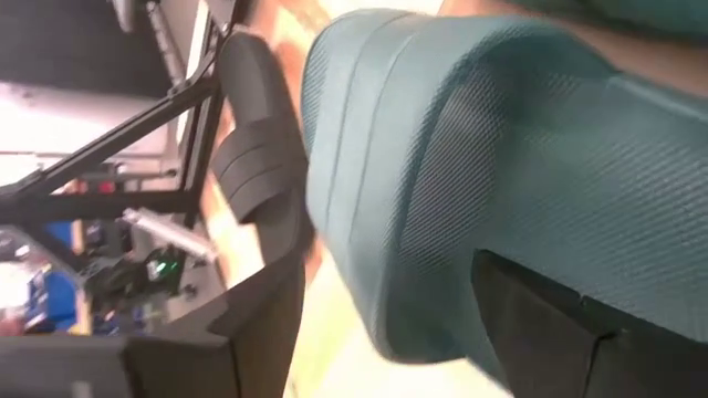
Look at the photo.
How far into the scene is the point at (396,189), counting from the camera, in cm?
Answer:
9.7 cm
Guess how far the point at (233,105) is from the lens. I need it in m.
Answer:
0.361 m
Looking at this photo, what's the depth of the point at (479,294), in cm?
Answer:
10.0 cm
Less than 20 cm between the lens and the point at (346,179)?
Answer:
yes
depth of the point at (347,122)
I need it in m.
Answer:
0.116 m
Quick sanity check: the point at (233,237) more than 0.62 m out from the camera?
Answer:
no
